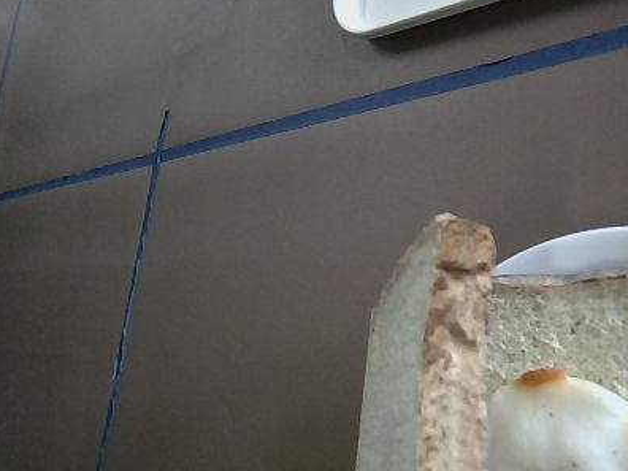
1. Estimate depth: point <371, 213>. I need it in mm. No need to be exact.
383 mm
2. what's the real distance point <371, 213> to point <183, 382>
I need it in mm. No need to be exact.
180 mm
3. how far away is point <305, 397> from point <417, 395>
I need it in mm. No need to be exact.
259 mm
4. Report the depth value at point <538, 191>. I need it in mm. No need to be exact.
310 mm
